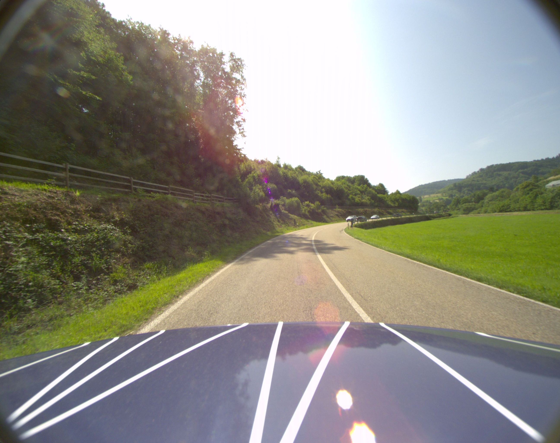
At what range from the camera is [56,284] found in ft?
15.6

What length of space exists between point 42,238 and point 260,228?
18000 millimetres

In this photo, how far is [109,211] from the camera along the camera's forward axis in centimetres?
776

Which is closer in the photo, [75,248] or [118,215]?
[75,248]

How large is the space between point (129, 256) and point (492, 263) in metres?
17.0

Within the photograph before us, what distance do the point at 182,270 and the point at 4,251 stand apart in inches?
159

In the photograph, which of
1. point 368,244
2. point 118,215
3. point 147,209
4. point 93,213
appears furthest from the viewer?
point 368,244

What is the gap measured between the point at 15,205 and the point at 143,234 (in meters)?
3.40

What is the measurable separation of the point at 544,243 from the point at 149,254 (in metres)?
27.7

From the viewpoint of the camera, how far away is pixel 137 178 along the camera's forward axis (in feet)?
49.5

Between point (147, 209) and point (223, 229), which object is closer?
point (147, 209)

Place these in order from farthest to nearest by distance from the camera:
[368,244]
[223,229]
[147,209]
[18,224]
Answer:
[223,229] → [368,244] → [147,209] → [18,224]

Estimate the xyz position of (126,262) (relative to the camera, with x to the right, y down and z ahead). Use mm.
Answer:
(-5192, 1306, 6608)

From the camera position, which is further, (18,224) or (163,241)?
(163,241)

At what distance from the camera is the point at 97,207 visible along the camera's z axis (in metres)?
7.42

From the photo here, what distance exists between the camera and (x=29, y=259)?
467 centimetres

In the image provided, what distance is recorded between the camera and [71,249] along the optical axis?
5.51m

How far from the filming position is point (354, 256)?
8.68m

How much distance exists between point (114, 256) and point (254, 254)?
5592 millimetres

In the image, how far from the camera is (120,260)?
652 cm

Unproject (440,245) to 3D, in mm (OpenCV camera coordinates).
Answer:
(14778, 1990, 18229)

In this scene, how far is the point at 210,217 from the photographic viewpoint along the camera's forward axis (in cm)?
1520

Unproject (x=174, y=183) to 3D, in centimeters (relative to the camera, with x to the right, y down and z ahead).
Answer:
(-1179, -442, 2182)
